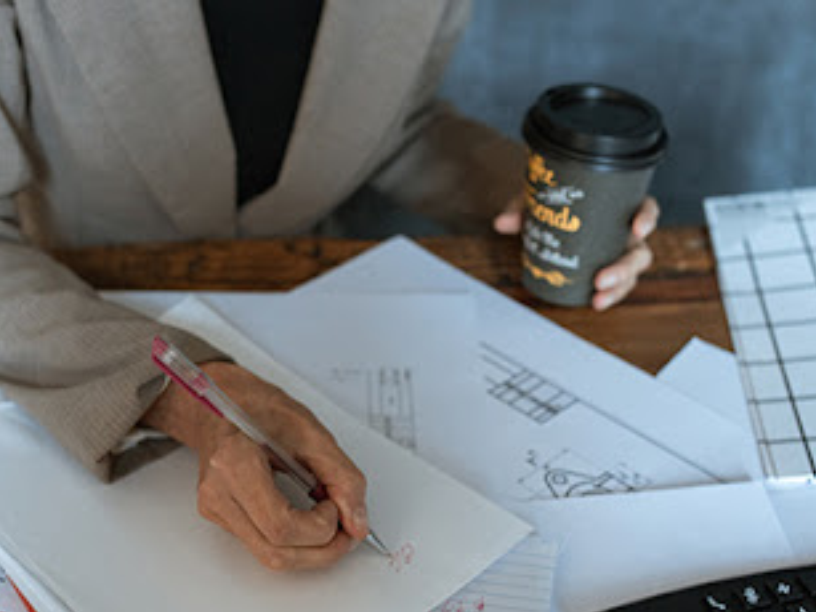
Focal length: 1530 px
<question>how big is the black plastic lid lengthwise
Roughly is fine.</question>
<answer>I make the black plastic lid about 8cm.</answer>
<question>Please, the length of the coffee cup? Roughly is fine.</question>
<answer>Around 13cm, longest side.</answer>
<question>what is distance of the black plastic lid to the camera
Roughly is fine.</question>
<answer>I'd say 89cm.</answer>
